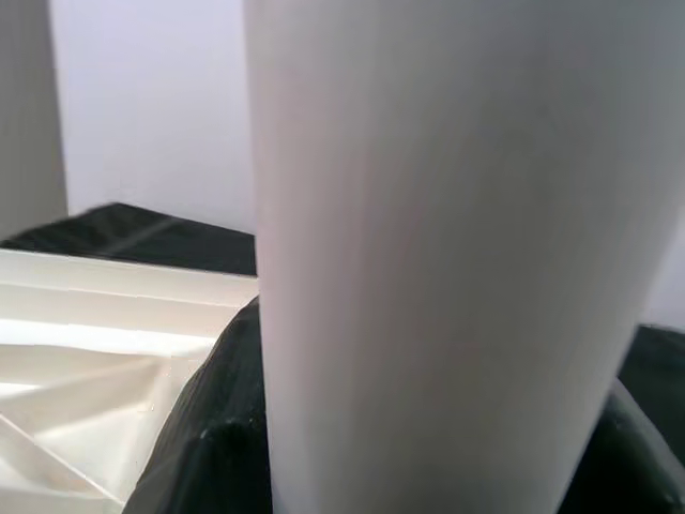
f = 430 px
Where along the depth axis is point 214,388, counting from the camera?

About 2.4 in.

Where along the depth axis is point 277,446, counting from the camera?

About 2.4 in.

Where along the depth axis is the held leg at 451,257, counting from the camera?

About 1.8 in.

Where along the depth axis is point 557,228, counting from the camera?

About 1.8 in.

